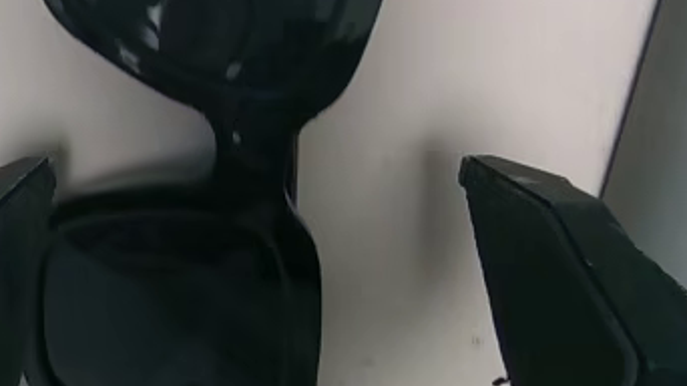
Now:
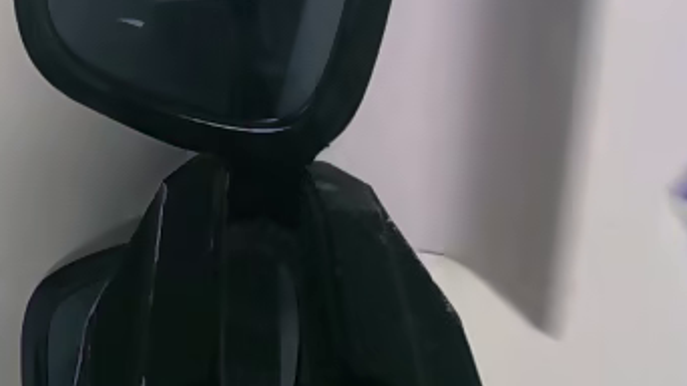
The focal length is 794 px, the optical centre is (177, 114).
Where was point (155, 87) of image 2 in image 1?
moved
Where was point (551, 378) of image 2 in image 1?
out of view
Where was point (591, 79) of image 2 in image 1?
out of view
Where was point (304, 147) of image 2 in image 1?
on the gripper
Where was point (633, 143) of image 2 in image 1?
out of view
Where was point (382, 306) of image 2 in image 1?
on the gripper
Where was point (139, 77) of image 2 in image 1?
moved
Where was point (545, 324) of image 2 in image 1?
out of view
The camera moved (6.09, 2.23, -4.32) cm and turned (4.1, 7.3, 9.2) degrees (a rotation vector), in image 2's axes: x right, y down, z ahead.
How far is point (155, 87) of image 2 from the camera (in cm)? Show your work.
Same point in image 1: it moved, so can't triangulate
Depth ≈ 11.9 cm
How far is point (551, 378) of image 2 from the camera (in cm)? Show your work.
Same point in image 1: out of view, so can't triangulate
Depth ≈ 28.0 cm
